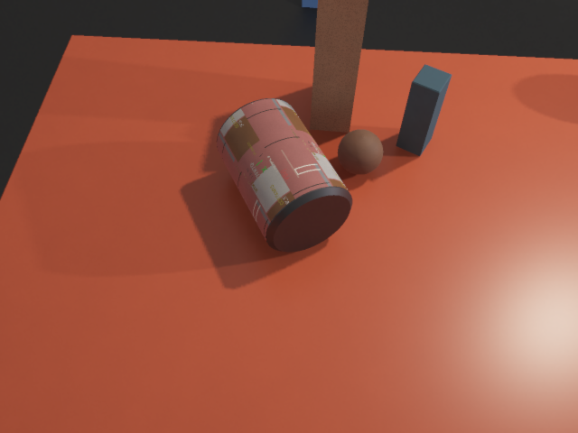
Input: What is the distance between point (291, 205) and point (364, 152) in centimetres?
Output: 11
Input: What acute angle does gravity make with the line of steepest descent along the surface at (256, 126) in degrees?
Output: 73
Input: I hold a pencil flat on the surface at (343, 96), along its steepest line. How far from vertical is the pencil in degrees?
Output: 0
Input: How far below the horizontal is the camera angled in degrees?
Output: 55
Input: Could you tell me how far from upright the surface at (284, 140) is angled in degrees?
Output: 85
